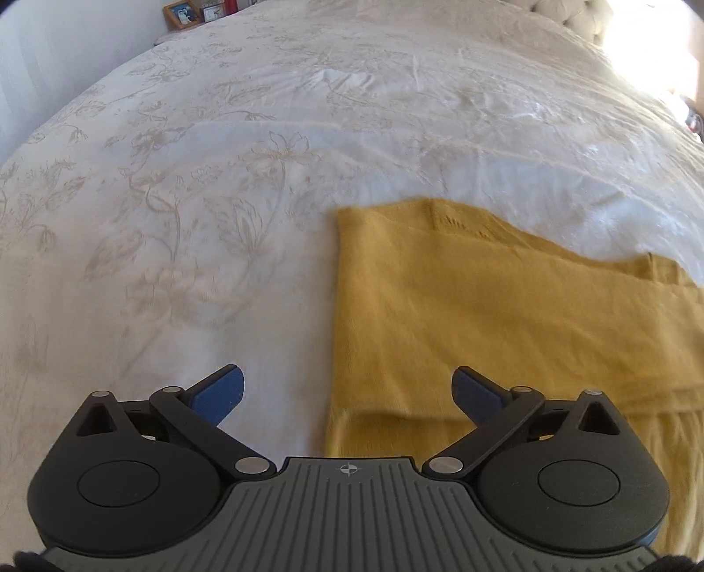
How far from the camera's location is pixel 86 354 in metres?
0.173

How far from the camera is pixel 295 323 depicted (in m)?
0.196

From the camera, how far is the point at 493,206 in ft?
0.831

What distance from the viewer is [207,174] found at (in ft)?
0.868

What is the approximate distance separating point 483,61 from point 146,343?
2.468ft

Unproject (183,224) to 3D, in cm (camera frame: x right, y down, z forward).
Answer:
(-13.3, -5.7, 23.3)

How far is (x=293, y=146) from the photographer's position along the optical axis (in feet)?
0.936

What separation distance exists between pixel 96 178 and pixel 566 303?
47.6 cm

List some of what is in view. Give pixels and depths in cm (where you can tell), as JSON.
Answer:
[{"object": "mustard-yellow knit garment", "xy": [505, 317], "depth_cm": 19.2}, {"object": "white bedspread", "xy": [219, 185], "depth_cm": 25.6}, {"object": "tufted headboard", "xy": [567, 16]}]

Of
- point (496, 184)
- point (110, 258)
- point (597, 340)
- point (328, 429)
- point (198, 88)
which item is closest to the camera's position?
point (328, 429)

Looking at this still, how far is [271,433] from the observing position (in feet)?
0.524

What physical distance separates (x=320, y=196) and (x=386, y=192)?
53mm

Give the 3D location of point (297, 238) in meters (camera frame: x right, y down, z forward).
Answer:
(-0.037, -0.040, 0.229)

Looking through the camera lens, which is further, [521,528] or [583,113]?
[583,113]

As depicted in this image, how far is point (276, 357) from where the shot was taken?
18.5 cm

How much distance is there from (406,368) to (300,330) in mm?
67

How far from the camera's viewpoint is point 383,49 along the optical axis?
495mm

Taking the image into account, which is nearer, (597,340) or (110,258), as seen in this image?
(597,340)
